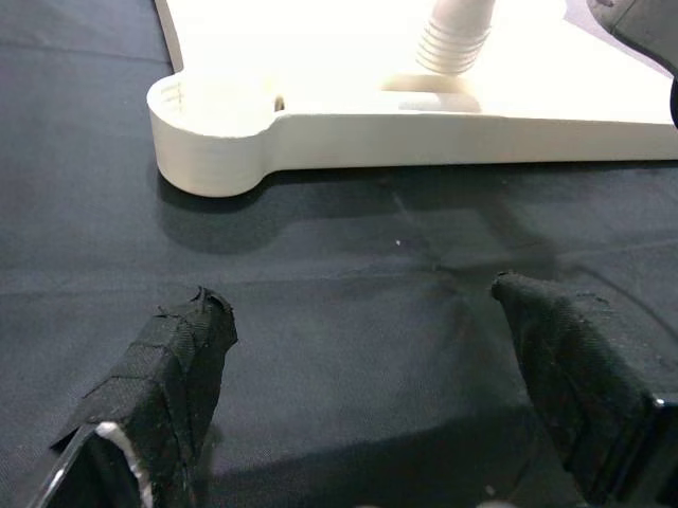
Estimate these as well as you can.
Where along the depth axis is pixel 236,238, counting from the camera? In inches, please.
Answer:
7.4 in.
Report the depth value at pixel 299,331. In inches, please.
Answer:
6.4 in.
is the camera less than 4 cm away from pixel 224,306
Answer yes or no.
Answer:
No.
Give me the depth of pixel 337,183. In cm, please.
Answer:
23.5 cm.
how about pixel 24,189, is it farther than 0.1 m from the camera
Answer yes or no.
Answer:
Yes.
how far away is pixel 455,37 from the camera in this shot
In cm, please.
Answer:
27.8 cm.
